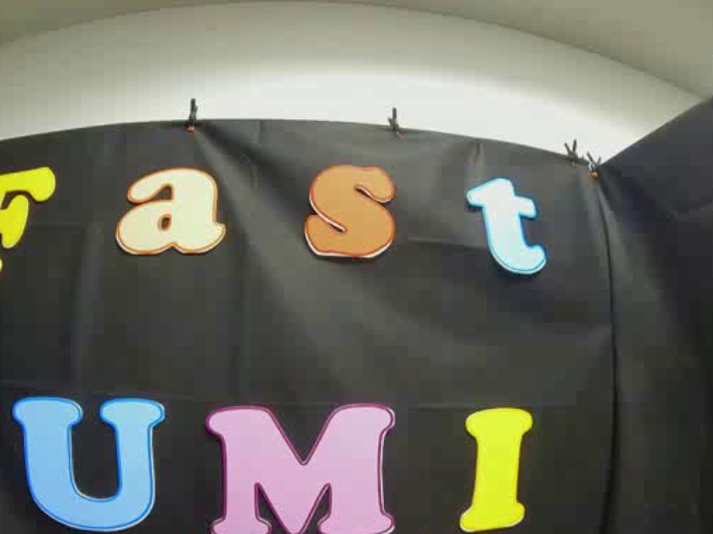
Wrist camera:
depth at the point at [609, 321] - 102.2 centimeters
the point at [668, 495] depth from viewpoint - 72.9 centimeters
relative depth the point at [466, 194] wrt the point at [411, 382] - 20.5 centimeters
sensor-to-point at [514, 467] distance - 83.1 centimeters
